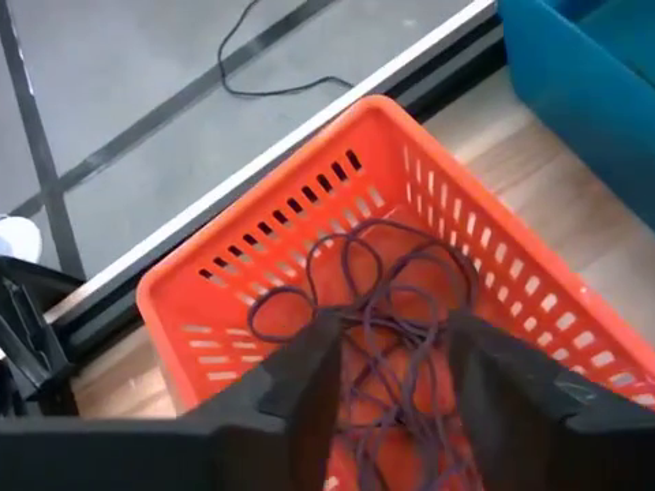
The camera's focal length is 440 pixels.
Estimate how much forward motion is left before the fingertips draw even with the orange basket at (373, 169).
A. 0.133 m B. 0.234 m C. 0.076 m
C.
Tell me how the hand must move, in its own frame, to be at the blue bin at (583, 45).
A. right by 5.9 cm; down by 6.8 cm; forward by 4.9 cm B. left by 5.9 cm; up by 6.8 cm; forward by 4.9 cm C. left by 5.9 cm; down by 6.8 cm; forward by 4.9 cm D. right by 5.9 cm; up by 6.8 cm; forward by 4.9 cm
D.
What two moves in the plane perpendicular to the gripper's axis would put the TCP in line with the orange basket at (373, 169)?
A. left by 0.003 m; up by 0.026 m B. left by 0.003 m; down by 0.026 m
A.
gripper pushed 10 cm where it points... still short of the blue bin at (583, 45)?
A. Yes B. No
B.
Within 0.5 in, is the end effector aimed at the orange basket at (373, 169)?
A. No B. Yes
A.
